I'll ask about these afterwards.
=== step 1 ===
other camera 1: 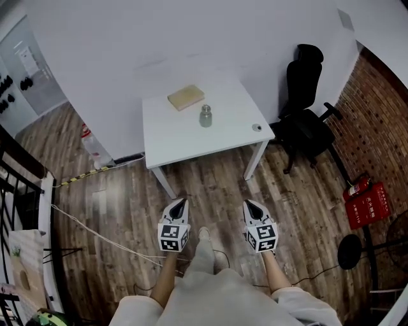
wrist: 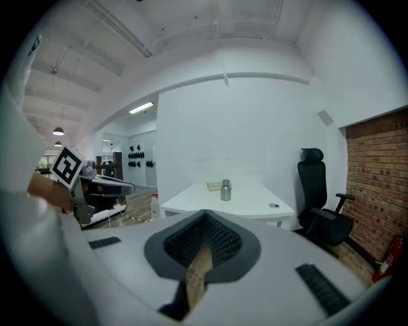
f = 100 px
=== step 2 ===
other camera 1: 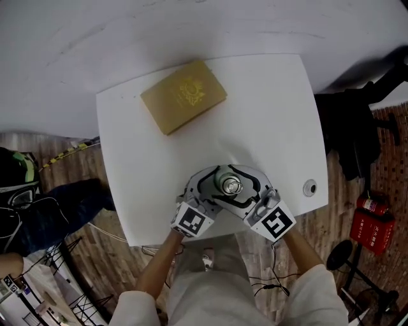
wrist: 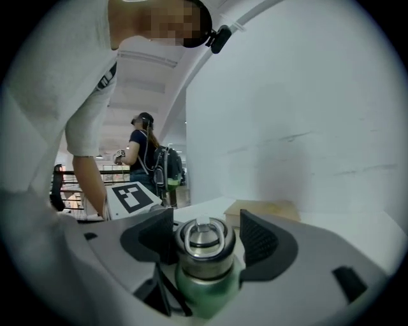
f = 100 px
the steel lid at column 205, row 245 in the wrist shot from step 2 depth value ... 0.06 m.
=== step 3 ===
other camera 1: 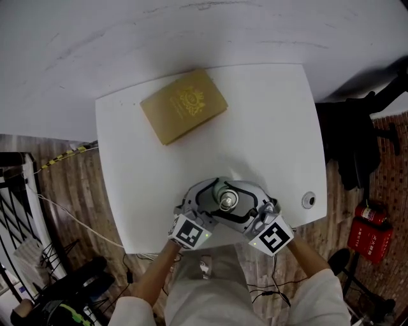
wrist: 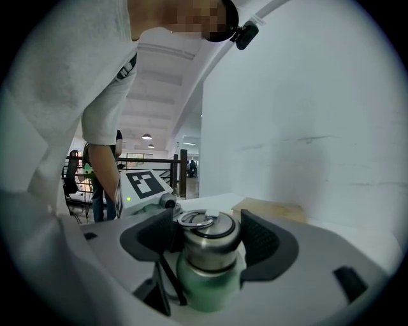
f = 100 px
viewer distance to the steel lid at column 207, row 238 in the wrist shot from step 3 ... 0.06 m.
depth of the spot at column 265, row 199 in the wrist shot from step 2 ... 0.39 m.
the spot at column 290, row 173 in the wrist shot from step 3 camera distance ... 0.31 m.
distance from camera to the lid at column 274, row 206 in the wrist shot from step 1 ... 0.50 m.
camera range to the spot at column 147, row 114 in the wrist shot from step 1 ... 3.52 m.
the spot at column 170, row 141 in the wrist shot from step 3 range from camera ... 3.81 m.
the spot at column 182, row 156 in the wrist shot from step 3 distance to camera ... 2.22 m.
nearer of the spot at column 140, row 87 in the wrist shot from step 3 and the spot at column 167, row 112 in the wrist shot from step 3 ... The spot at column 140, row 87 in the wrist shot from step 3.
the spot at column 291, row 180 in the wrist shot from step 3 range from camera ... 0.30 m.
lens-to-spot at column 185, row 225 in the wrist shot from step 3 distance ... 0.07 m.
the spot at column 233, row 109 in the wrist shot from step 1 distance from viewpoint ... 1.05 m.
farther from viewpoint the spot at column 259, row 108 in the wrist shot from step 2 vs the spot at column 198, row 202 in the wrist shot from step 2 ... The spot at column 198, row 202 in the wrist shot from step 2.
